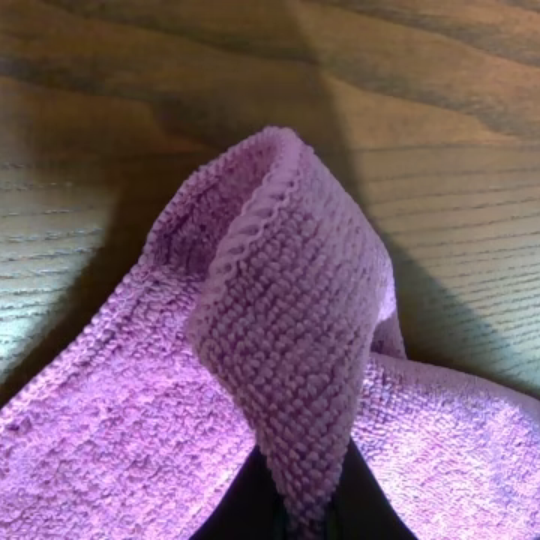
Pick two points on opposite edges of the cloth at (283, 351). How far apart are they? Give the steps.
Physical span ≈ 6.3 cm
Edges: (283, 129), (283, 495)
Span in pixels = 495 - 129 = 366 px
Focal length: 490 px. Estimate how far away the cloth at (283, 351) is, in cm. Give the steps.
Distance from the camera = focal length * physical span / span in pixels = 490 * 6.3 / 366 = 8.4 cm
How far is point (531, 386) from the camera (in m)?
0.201
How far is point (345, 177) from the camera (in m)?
0.133
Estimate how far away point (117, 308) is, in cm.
10.9
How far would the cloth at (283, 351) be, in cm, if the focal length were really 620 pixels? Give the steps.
Distance from the camera = focal length * physical span / span in pixels = 620 * 6.3 / 366 = 10.7 cm
